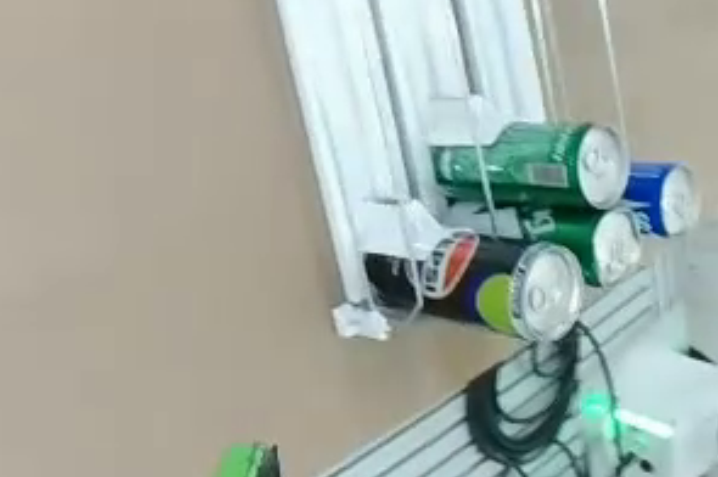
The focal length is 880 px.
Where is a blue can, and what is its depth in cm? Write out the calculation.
Pixel: (660, 193)
Edge pixels: (662, 164), (662, 234)
Apparent size = 234 − 164 = 70 px
True size ≈ 4.7 cm
Distance = focal length × true size / apparent size = 880 × 4.7 / 70 = 59.1 cm
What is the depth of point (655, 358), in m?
1.048
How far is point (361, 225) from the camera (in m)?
0.557
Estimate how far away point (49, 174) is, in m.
0.436
